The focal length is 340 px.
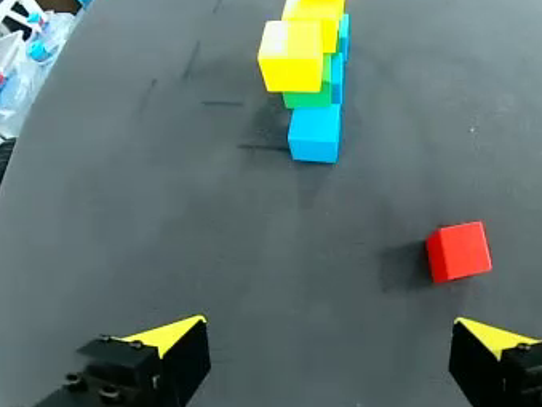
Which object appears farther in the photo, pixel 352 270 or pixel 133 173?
pixel 133 173

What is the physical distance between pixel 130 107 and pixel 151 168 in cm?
7.2

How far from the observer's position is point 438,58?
0.243 metres

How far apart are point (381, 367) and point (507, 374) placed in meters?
0.143

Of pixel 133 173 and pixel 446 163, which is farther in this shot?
pixel 133 173

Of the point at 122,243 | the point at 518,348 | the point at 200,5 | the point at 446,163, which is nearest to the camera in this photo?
the point at 518,348

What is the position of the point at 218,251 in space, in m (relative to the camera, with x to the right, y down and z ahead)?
(-0.036, 0.032, 0.226)

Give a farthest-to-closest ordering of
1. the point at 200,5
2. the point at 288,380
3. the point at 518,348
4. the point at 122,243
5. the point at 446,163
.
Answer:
the point at 200,5, the point at 122,243, the point at 446,163, the point at 288,380, the point at 518,348

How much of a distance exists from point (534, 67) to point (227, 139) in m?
0.289

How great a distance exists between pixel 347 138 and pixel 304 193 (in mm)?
52

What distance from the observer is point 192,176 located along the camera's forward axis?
247 mm

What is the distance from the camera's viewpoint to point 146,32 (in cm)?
31.2

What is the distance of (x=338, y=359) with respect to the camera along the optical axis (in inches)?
7.52

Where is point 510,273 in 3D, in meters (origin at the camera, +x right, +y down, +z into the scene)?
(0.161, 0.050, 0.183)

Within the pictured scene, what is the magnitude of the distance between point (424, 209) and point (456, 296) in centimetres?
6.3

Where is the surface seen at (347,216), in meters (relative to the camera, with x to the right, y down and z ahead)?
(0.050, 0.008, 0.217)

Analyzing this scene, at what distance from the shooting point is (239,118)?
0.255 metres

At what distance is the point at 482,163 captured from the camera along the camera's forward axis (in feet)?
0.688

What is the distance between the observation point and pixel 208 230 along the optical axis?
23.2 centimetres

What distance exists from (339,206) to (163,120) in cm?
16.2

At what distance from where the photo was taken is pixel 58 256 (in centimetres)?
25.0

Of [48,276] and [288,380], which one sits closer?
[288,380]

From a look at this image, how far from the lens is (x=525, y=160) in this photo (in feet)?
0.667
